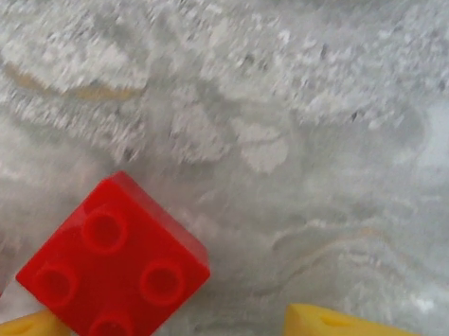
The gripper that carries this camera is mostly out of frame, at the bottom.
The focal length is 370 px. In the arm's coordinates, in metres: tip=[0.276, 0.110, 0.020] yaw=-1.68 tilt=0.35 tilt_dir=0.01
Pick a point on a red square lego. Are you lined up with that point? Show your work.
Red square lego: at (114, 265)
Spot straight below the gripper: (177, 310)
Offset right in the picture: about -0.013 m
Offset up in the picture: about 0.019 m
Picture right, in the arm's axes = (cos(yaw), sin(yaw)) = (cos(-1.68), sin(-1.68)) = (-0.109, -0.994)
Picture up, in the arm's axes = (-sin(yaw), cos(yaw)) = (0.994, -0.109)
Move = offset right * picture right + offset up * picture up = -0.013 * (-0.109, -0.994) + 0.019 * (0.994, -0.109) = (0.020, 0.011) m
Goal = tip + move = (0.276, 0.110) + (0.020, 0.011) = (0.296, 0.121) m
Length of the move = sqrt(0.020^2 + 0.011^2) = 0.023 m
Lined up (within 0.02 m)? 0.023 >= 0.02, so no
